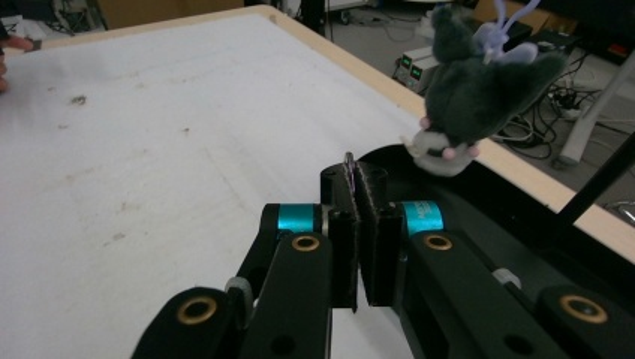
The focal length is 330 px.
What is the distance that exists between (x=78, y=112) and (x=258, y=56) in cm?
25.3

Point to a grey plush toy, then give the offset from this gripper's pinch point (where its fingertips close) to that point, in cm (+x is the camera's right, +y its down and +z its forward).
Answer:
[475, 90], offset (10.1, -6.8, 11.4)

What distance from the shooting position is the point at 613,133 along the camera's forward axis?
1.543m

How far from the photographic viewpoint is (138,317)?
0.220m

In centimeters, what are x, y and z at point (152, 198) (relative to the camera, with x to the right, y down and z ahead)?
(-15.0, 1.8, 29.4)

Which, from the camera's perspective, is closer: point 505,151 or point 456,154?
point 456,154

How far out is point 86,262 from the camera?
246 mm

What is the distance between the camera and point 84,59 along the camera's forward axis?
0.476m

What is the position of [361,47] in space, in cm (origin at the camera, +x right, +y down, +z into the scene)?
(28.9, -86.5, 213.3)

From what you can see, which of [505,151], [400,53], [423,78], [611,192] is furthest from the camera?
[400,53]

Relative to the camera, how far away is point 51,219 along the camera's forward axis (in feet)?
0.897

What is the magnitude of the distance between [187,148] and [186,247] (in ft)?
0.412

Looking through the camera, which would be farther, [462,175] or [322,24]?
[322,24]

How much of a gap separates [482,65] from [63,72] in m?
0.520

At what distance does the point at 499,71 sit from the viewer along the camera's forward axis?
21.8cm

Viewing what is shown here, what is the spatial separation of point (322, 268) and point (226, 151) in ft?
0.991

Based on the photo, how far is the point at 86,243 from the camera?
0.847ft

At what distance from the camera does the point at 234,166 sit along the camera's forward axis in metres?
0.328
